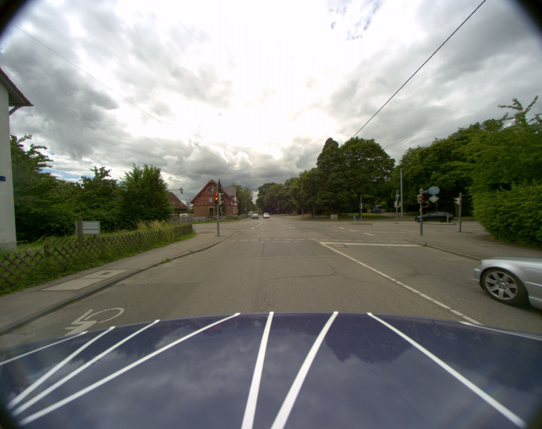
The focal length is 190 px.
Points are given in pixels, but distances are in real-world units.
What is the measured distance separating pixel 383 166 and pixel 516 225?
3381 centimetres

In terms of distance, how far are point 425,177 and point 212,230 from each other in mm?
35917

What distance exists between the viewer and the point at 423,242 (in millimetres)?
10270

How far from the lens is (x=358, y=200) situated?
4050 centimetres

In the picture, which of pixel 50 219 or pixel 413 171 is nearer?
pixel 50 219

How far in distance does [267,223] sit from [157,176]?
58.6 ft

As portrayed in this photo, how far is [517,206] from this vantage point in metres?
8.39

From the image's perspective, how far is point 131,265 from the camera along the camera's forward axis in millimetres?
6567

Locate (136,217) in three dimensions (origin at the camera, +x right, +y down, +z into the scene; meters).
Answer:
(-12.97, 0.05, 18.21)

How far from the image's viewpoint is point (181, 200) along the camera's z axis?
69.1m

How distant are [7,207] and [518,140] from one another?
82.3 ft

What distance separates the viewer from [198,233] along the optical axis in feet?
57.9

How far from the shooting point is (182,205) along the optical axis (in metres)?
64.4

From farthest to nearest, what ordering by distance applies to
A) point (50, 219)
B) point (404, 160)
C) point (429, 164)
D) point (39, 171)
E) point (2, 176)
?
point (404, 160)
point (429, 164)
point (39, 171)
point (50, 219)
point (2, 176)

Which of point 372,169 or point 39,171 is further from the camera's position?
point 372,169

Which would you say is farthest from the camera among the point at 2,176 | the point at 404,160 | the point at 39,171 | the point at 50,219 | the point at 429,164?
the point at 404,160

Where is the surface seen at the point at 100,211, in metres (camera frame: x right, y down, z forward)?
(-16.39, -0.49, 18.15)

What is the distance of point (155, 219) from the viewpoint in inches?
745

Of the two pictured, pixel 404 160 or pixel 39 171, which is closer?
pixel 39 171

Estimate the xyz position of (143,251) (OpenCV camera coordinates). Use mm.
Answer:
(-5704, 1526, 8427)

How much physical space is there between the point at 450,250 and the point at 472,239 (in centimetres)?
524

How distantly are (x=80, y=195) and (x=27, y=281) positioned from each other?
66.3ft

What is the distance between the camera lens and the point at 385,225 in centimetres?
2144
